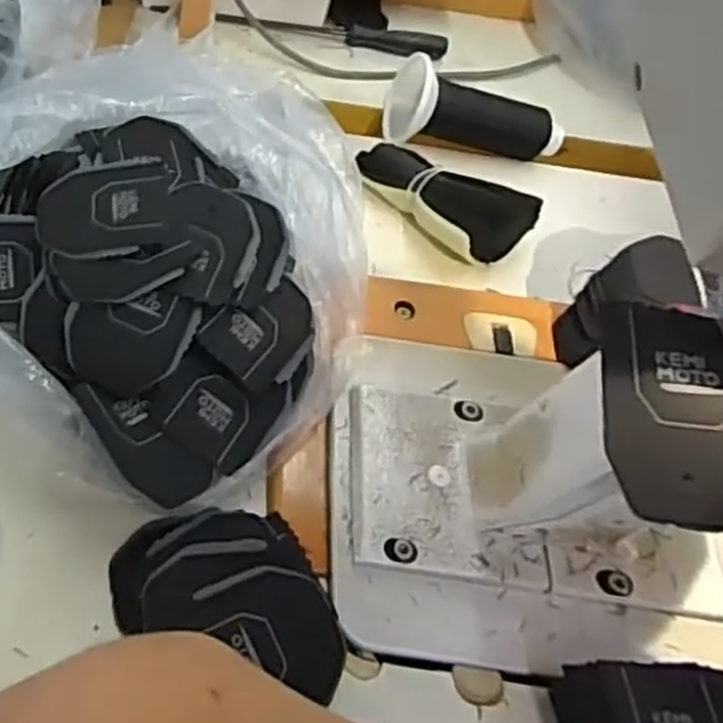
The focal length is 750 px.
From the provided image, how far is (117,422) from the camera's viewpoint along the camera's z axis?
1.261ft

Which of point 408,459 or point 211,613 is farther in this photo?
point 408,459

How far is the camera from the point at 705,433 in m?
0.31

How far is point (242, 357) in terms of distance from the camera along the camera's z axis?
422 mm

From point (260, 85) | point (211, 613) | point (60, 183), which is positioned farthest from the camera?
point (260, 85)

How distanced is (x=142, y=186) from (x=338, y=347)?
0.488ft

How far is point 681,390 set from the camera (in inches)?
12.39

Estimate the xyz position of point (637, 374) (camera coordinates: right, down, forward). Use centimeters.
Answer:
(9.4, 0.0, 31.4)

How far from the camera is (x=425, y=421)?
46.6cm

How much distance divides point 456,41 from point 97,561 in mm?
607

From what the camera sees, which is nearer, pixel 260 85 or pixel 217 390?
pixel 217 390

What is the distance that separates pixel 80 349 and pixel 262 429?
10.8 cm

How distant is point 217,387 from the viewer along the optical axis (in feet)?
1.38

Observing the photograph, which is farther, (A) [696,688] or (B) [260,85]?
(B) [260,85]

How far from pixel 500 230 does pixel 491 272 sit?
3.9 cm

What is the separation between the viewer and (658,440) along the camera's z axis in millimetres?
311

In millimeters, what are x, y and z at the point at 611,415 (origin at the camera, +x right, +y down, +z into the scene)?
(83, 15, 310)

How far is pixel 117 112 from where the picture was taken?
0.42 metres

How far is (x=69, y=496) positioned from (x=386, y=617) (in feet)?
0.57

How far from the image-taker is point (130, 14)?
66.1cm

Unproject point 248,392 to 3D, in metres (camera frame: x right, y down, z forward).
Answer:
(-0.066, 0.015, 0.420)

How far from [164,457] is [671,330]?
0.768 ft

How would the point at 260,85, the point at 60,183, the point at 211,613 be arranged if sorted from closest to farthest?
the point at 211,613 < the point at 60,183 < the point at 260,85
